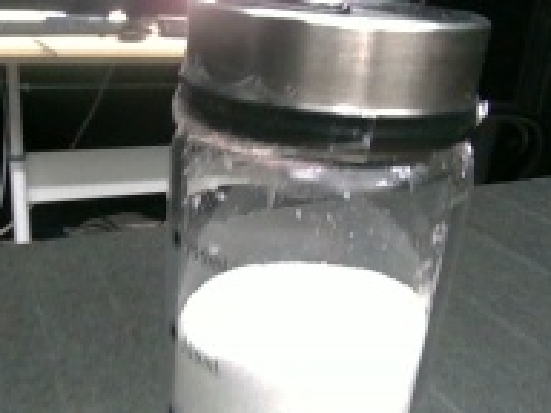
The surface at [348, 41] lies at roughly 102 mm from the camera.
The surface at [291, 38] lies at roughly 103 mm from the camera.
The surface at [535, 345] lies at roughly 222 mm from the camera.
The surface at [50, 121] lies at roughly 1824 mm from the camera.
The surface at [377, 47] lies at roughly 102 mm from the camera.
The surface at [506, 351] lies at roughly 216 mm from the camera.
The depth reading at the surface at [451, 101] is 111 mm.
